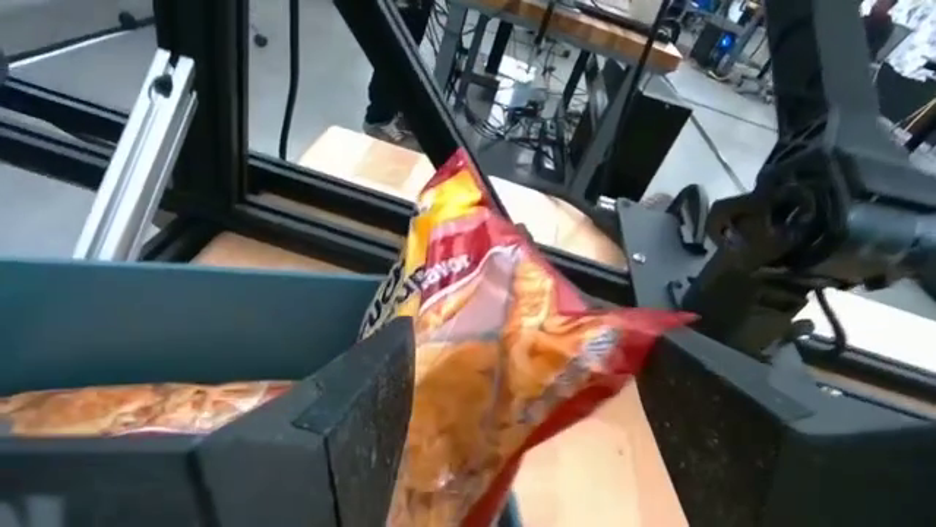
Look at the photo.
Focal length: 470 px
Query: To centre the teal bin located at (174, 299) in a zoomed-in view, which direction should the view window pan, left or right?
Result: left
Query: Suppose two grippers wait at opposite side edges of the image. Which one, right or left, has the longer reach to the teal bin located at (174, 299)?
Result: right
